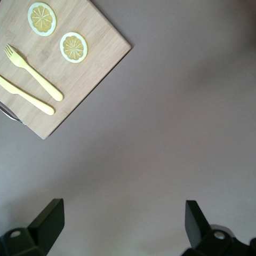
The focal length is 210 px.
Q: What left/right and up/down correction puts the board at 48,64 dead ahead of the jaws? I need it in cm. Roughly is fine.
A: 19 cm to the left / 17 cm up
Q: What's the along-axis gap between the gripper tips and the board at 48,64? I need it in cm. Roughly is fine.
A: approx. 31 cm
